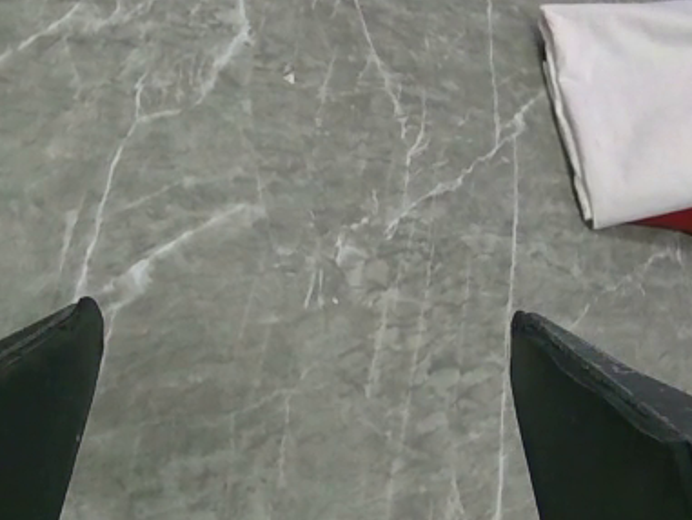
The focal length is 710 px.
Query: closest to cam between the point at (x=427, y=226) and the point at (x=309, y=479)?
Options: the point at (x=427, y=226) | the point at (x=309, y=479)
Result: the point at (x=309, y=479)
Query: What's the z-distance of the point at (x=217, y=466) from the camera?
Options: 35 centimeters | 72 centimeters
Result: 35 centimeters
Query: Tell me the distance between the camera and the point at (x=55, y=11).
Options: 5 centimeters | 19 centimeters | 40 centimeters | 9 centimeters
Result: 40 centimeters
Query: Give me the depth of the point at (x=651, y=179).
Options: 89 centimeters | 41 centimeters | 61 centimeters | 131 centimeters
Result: 61 centimeters
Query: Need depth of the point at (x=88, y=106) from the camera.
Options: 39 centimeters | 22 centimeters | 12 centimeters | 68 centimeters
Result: 39 centimeters
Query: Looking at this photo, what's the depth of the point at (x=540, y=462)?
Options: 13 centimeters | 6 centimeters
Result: 13 centimeters
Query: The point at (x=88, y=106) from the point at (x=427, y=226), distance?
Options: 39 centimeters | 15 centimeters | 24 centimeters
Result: 24 centimeters
